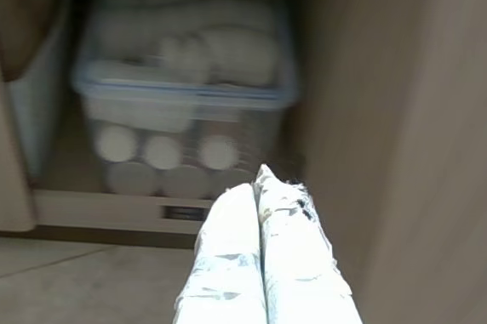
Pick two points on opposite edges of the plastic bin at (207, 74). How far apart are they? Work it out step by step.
Real size ≈ 30.2 cm
Edge pixels: (75, 64), (296, 81)
Size in pixels = √((296 − 75)² + (81 − 64)²) = 222 px
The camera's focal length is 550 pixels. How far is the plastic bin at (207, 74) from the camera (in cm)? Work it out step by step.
Depth = focal length × real size ÷ size in pixels = 550 × 30.2 ÷ 222 = 74.8 cm
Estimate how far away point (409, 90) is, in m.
0.47
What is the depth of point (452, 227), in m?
0.41
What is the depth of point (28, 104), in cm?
78.6
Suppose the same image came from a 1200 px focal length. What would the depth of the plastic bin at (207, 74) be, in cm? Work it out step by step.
Depth = focal length × real size ÷ size in pixels = 1200 × 30.2 ÷ 222 = 163.2 cm
